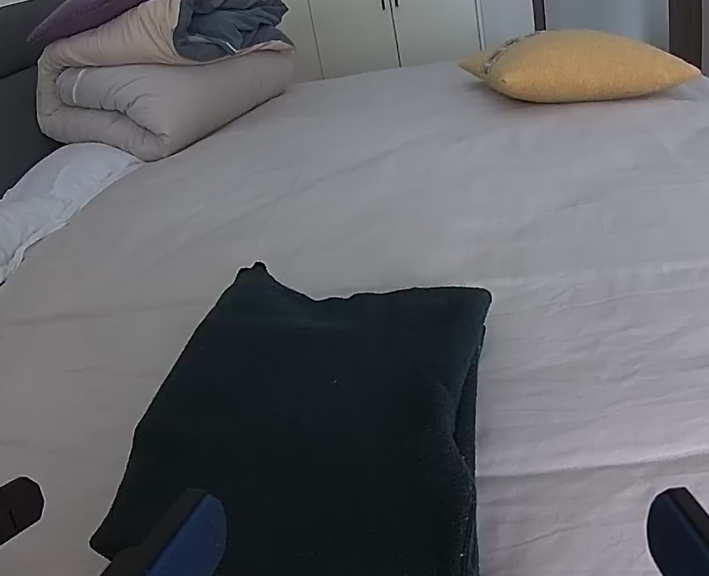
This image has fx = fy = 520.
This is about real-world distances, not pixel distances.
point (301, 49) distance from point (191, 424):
2494 mm
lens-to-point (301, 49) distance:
2442 mm
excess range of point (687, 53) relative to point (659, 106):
1223 mm
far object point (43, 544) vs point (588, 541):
point (43, 544)
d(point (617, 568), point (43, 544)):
396 mm
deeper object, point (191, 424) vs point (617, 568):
point (191, 424)
